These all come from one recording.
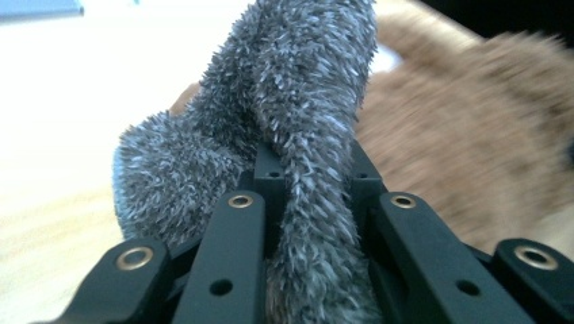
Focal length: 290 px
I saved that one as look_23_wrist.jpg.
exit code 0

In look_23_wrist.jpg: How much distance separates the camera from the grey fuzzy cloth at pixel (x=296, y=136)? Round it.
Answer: 9 centimeters
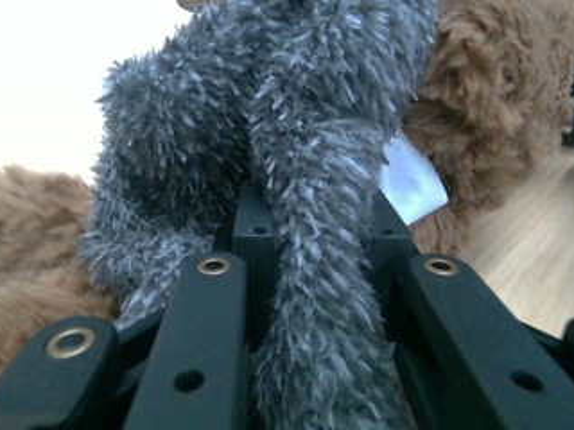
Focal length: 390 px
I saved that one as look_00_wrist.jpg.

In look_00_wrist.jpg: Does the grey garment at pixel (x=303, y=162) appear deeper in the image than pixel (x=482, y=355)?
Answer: yes
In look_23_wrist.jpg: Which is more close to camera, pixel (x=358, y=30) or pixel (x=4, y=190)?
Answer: pixel (x=358, y=30)
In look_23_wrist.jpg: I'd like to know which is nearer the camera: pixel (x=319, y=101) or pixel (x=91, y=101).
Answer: pixel (x=319, y=101)
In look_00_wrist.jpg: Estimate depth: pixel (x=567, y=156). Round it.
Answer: 32 centimeters
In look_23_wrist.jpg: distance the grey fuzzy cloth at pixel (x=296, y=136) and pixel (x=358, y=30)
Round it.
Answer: 4 centimeters
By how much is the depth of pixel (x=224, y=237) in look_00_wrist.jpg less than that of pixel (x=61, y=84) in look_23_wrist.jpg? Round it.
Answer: 17 centimeters
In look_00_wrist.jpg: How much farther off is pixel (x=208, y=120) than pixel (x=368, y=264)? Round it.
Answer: 2 centimeters
